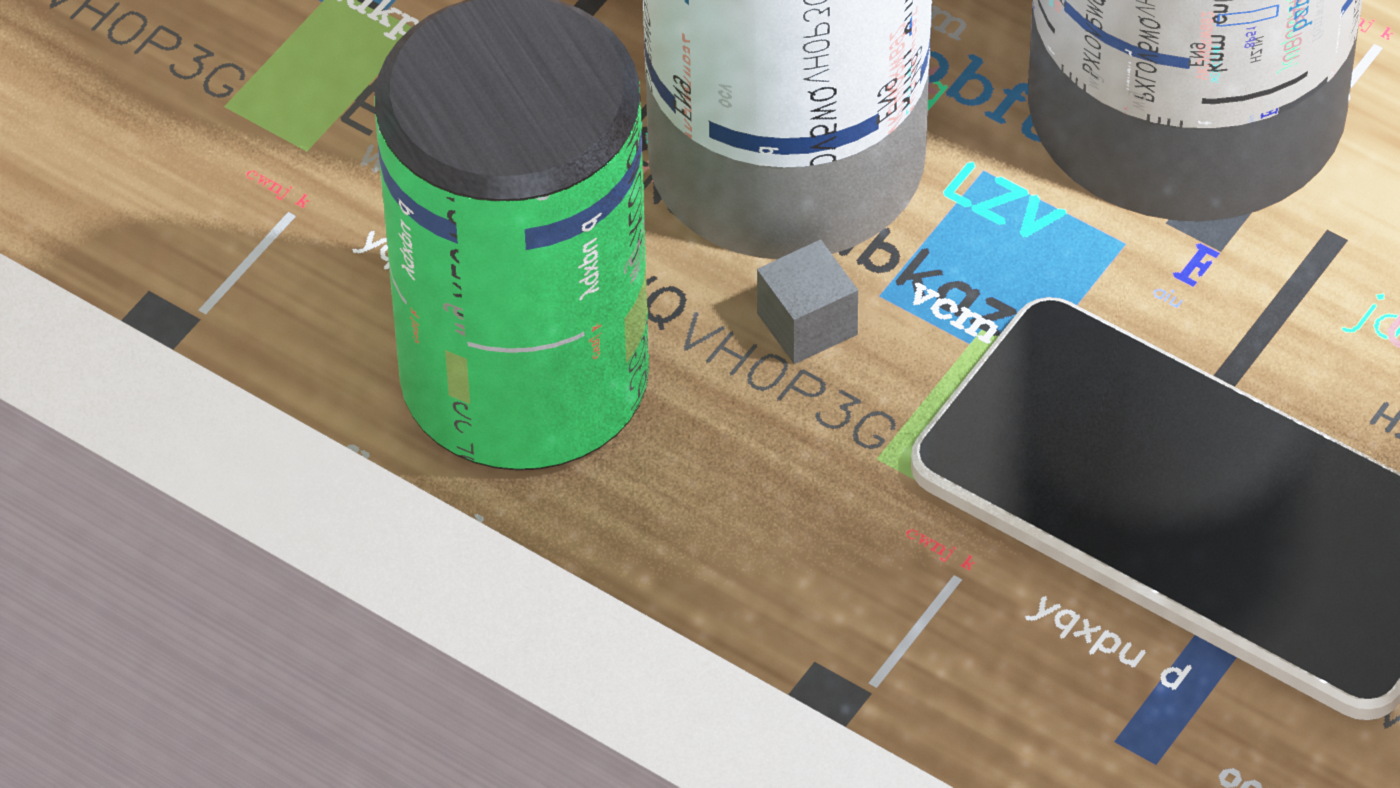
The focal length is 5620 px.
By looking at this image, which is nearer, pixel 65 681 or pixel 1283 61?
pixel 65 681

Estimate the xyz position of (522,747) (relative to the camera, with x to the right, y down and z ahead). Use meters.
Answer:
(-0.024, 0.048, 0.760)

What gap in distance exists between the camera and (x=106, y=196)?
152.8 centimetres

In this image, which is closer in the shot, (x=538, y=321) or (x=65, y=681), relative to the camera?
(x=65, y=681)

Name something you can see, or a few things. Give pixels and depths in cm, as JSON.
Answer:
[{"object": "block", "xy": [807, 301], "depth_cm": 147.9}, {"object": "can", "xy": [515, 230], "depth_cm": 138.5}]

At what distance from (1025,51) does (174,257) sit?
242mm

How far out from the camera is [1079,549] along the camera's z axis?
144.5cm

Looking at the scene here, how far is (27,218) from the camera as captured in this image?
1.524 metres

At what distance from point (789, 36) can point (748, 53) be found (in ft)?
0.044

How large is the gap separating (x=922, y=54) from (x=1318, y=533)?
164mm

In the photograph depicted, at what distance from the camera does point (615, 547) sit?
1457 mm

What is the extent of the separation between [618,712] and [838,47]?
27.94 inches

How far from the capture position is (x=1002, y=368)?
147.9 centimetres

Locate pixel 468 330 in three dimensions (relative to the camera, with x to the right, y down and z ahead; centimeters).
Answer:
(-5.9, -1.6, 142.1)

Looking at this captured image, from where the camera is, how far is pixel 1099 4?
146.2 cm

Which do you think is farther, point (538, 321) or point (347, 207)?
point (347, 207)

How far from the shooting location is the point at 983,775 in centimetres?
141.4

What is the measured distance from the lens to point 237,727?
810 mm
